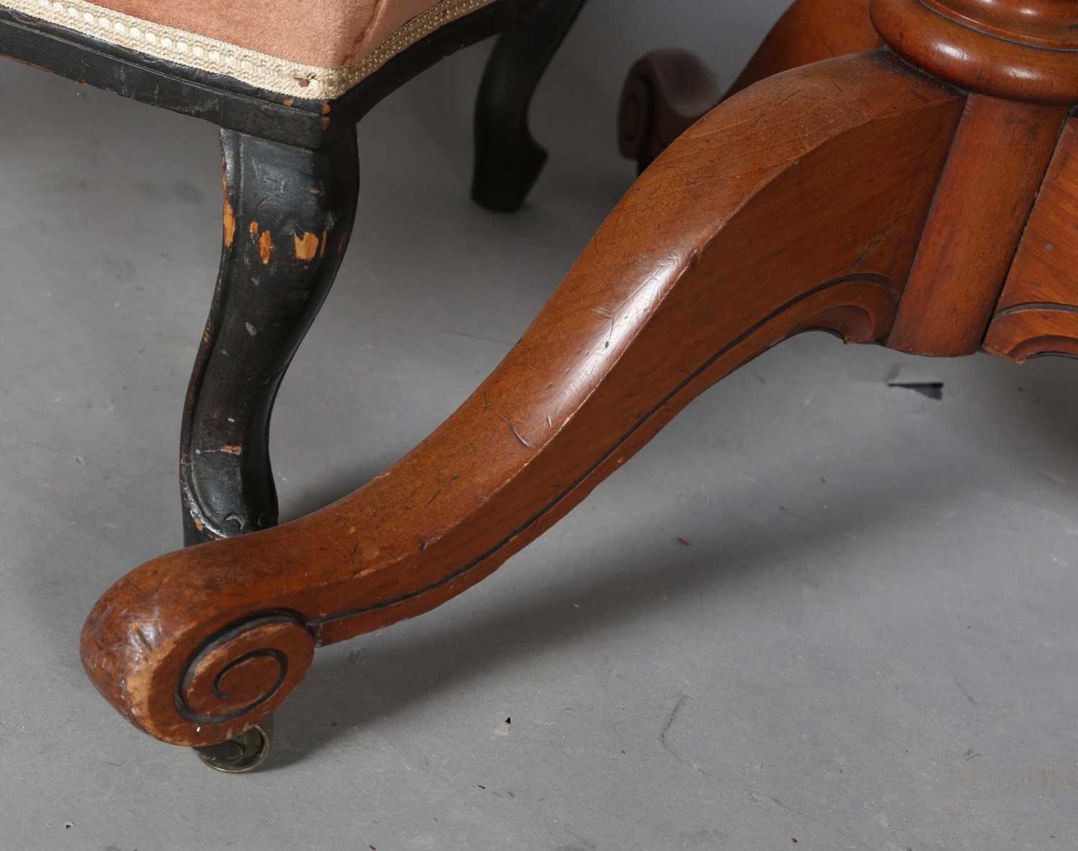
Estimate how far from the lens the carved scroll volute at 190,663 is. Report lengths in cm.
It's 105.2 centimeters away.
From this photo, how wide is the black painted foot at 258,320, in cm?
Approximately 5.1 centimeters.
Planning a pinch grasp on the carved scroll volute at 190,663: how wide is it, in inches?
Close to 3.2 inches.
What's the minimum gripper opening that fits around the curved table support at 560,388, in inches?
Looks like 3.2 inches.
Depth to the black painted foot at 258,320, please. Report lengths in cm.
That's 115.5 centimeters.
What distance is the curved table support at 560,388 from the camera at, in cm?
I'd say 111.1 centimeters.
